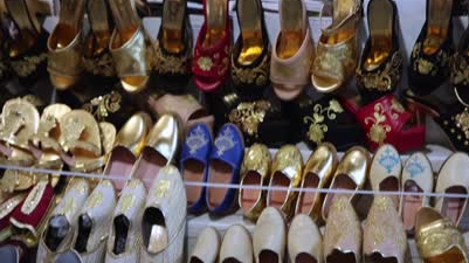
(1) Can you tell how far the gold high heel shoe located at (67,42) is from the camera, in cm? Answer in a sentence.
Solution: The gold high heel shoe located at (67,42) is at a depth of 200.4 centimetres.
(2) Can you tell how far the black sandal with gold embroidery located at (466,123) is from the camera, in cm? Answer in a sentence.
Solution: The black sandal with gold embroidery located at (466,123) is at a depth of 182.0 centimetres.
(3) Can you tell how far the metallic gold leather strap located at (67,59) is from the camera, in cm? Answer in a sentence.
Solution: The metallic gold leather strap located at (67,59) is at a depth of 193.9 centimetres.
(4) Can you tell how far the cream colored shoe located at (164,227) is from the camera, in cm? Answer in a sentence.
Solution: The cream colored shoe located at (164,227) is at a depth of 177.6 centimetres.
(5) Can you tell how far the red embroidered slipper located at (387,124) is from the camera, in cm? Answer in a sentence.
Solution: The red embroidered slipper located at (387,124) is at a depth of 185.0 centimetres.
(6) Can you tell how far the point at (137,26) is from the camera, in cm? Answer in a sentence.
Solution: The point at (137,26) is at a depth of 194.4 centimetres.
